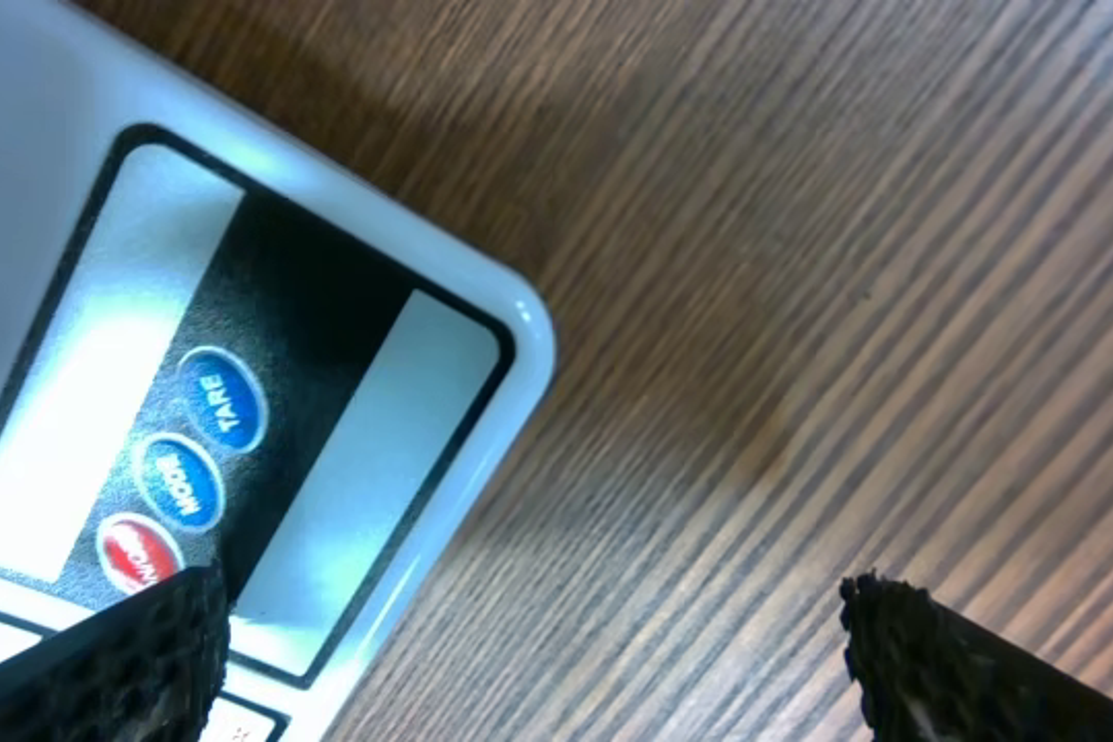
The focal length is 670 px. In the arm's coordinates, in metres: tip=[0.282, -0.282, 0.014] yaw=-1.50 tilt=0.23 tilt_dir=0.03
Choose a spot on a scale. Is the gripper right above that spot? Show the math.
Scale: pixel (225, 369)
Where the gripper would land: (548, 533)
Offset right in the picture ≈ -0.044 m
Offset up in the picture ≈ 0.034 m
Picture right, in the arm's axes = (cos(yaw), sin(yaw)) = (cos(-1.50), sin(-1.50)) = (0.071, -0.997)
Picture up, in the arm's axes = (-sin(yaw), cos(yaw)) = (0.997, 0.071)
Move = offset right × picture right + offset up × picture up = -0.044 × (0.071, -0.997) + 0.034 × (0.997, 0.071) = (0.031, 0.046) m
Target = tip + move = (0.282, -0.282) + (0.031, 0.046) = (0.313, -0.236) m
Length of the move = √(0.031² + 0.046²) = 0.055 m
Lined up (within 0.02 m)? 0.055 ≥ 0.02, so no
